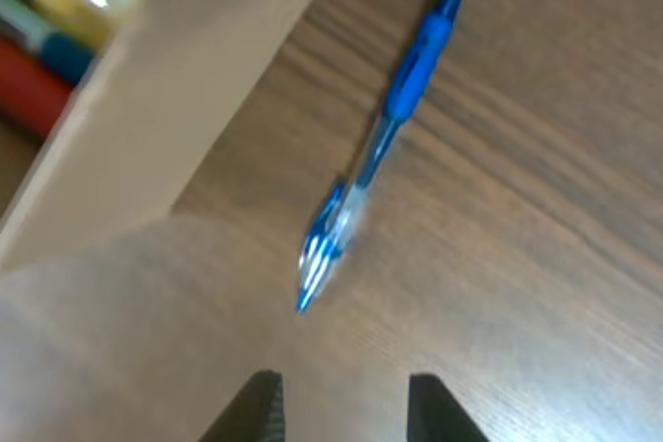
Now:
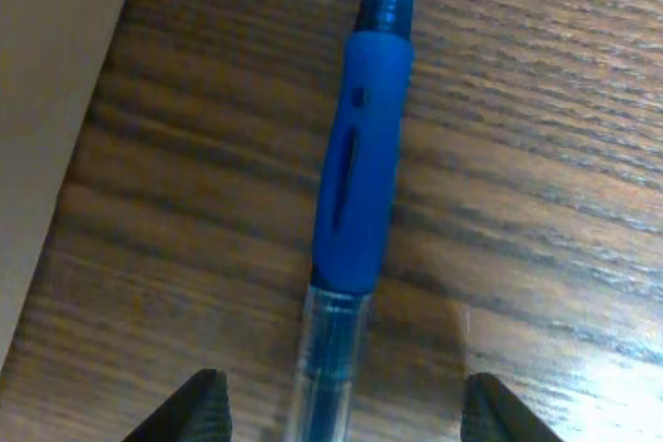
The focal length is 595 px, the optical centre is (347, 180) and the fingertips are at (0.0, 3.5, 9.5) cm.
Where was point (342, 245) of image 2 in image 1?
[399, 101]
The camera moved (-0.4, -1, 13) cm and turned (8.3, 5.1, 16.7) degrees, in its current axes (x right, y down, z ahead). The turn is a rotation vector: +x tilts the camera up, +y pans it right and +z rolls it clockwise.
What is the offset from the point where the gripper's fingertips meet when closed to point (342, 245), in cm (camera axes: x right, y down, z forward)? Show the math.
Match in image 1: (399, 101)
Lens distortion: small
With the camera's turn undone = (399, 101) rotated by (-8.3, -5.1, -16.7) degrees = (334, 183)
Parallax in y = 183 - 245 = -62 px
Pixels from centre = 183 - 180 = 3 px
Depth = (focal length * move down - pixels from centre * move ahead) / parallax = (595 * (-1) - 3 * 13) / (-62) = (-595 - 39) / (-62) = -634 / (-62) = 10.2 cm
Right of the camera = (x - centre x) * depth / focal length = (342 - 347) * 10.2 / 595 = -0.1 cm
Down from the camera = (y - centre y) * depth / focal length = (245 - 180) * 10.2 / 595 = 1.1 cm
Offset = (right, down, depth) - fingertips = (-0.1, 1.1, 10.2) - (0.0, 3.5, 9.5) = (-0.1, -2.4, 0.7) cm
If I closed now, would that point be between the fingertips? no
